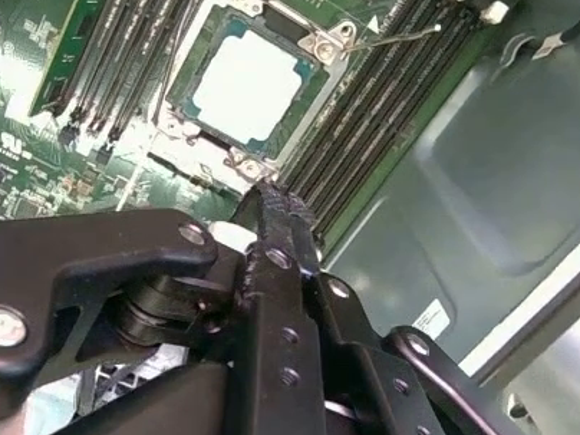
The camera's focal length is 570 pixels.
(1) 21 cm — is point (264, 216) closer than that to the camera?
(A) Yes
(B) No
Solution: A
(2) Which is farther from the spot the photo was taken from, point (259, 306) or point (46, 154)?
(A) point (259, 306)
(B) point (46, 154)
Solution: B
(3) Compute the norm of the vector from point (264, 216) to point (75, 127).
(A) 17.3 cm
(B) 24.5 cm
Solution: A
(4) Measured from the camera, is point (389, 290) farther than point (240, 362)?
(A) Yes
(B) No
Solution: A
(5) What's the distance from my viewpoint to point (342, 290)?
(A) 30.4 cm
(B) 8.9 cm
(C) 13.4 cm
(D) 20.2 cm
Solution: C
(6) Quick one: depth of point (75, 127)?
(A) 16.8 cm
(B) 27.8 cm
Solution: B
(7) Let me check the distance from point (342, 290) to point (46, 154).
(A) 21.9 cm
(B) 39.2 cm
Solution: A
